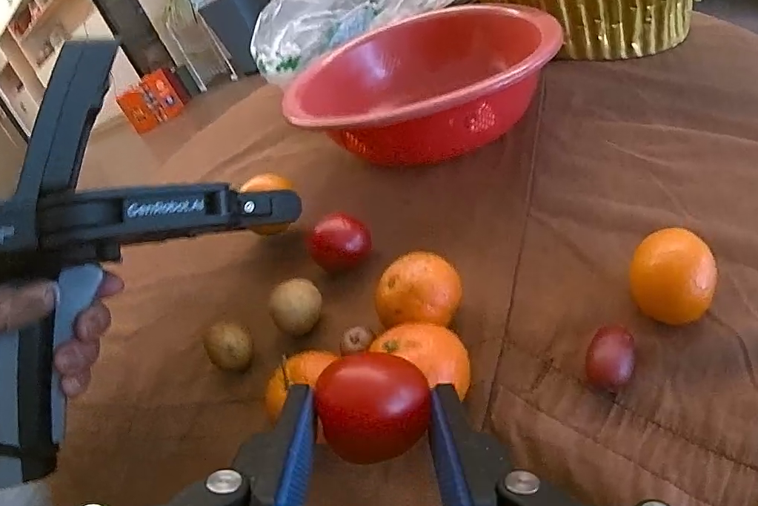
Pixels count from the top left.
distance camera the red tomato @ <370, 398>
Use centimeters. No need to be exact.
=> 11 centimetres
distance camera the small red fruit @ <610, 361>
Use centimeters. No need to be exact.
=> 14 centimetres
distance camera the small orange @ <671, 274>
Use centimeters. No need to be exact.
=> 13 centimetres
distance camera the gold basket @ <618, 6>
Use centimeters. No need to be exact.
=> 26 centimetres
I'd like to know the width of the red tomato @ <370, 398>. Use centimeters. No need to be exact.
=> 3 centimetres
